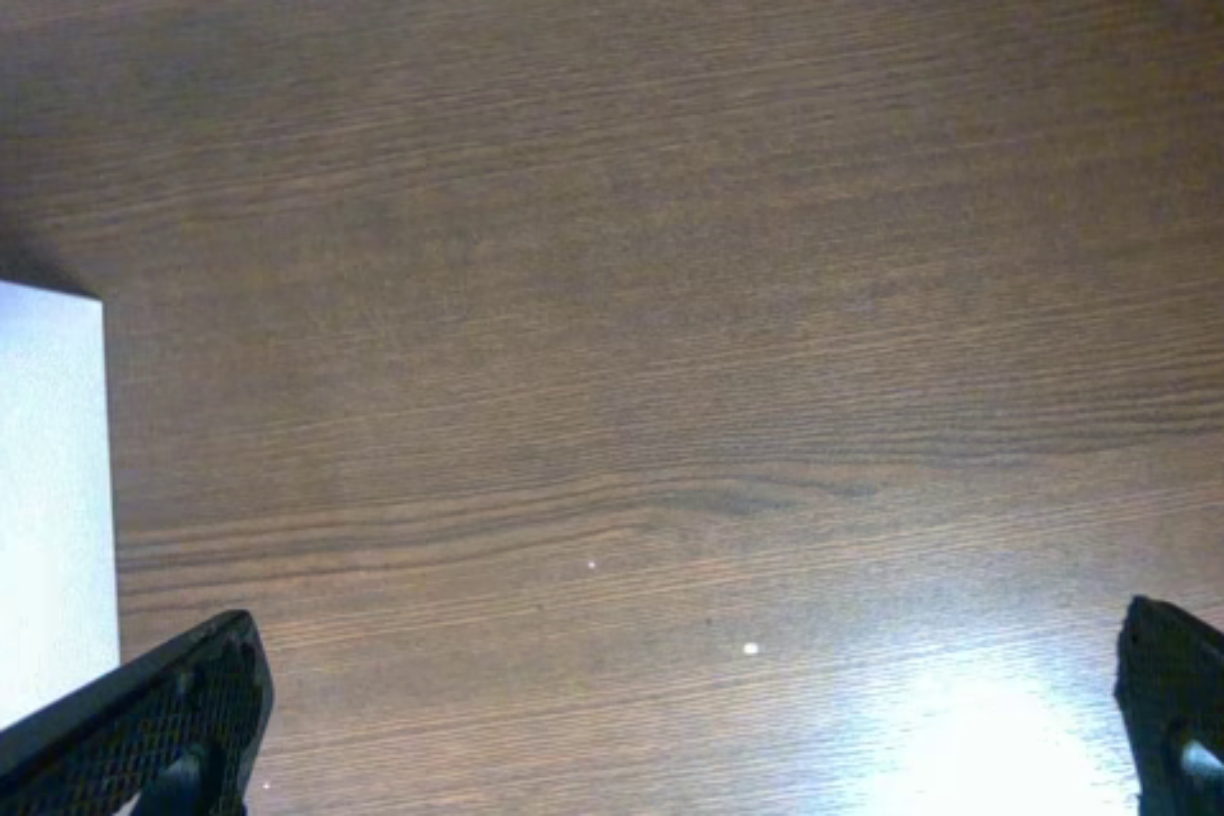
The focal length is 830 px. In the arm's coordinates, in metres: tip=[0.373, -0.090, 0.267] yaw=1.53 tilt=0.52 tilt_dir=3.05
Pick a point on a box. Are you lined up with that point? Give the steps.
Box: pixel (26, 638)
Going straight down, the gripper lands at: (646, 488)
Offset right in the picture ≈ -0.229 m
Offset up in the picture ≈ -0.053 m
Picture right, in the arm's axes = (cos(yaw), sin(yaw)) = (cos(1.53), sin(1.53)) = (0.041, 0.999)
Picture up, in the arm's axes = (-sin(yaw), cos(yaw)) = (-0.999, 0.041)
Move = offset right * picture right + offset up * picture up = -0.229 * (0.041, 0.999) + (-0.053) * (-0.999, 0.041) = (0.044, -0.231) m
New position = tip + move = (0.373, -0.090) + (0.044, -0.231) = (0.417, -0.321) m
Length of the move = sqrt(0.044^2 + (-0.231)^2) = 0.235 m
Lined up (within 0.02 m)? 0.235 >= 0.02, so no
